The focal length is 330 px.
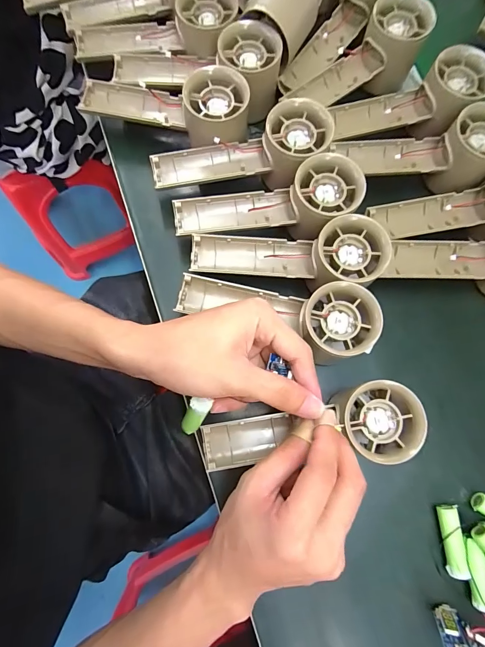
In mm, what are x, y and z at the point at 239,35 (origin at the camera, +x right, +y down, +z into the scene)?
(-3, -261, 325)

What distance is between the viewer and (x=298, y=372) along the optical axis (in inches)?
8.32

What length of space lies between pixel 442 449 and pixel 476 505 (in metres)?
0.046

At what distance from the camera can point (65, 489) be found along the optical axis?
0.278 meters

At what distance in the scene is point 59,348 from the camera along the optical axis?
0.239 meters

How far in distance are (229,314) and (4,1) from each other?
0.610m

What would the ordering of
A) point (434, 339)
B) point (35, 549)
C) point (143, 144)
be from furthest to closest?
point (143, 144) → point (434, 339) → point (35, 549)

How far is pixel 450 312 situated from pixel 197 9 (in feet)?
1.203

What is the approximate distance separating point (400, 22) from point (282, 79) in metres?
0.116

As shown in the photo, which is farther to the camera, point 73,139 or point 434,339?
point 73,139

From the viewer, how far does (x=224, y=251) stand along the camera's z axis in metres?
0.288

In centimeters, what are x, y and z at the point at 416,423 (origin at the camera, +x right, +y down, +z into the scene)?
(12.0, 7.0, 22.3)

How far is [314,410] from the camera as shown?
0.206 meters

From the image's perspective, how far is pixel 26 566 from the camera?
233 mm

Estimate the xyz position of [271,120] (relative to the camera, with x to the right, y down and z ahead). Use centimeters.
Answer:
(2.5, -17.1, 29.8)

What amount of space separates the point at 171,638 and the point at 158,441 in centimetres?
22.7

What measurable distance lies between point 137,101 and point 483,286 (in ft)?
1.208

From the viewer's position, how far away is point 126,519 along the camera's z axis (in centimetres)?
35.0

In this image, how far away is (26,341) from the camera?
25.1cm

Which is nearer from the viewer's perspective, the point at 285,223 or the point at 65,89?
the point at 285,223

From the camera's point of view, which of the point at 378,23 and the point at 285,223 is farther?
the point at 378,23

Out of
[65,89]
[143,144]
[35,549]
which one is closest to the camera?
[35,549]

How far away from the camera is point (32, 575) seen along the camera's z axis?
23.1 centimetres
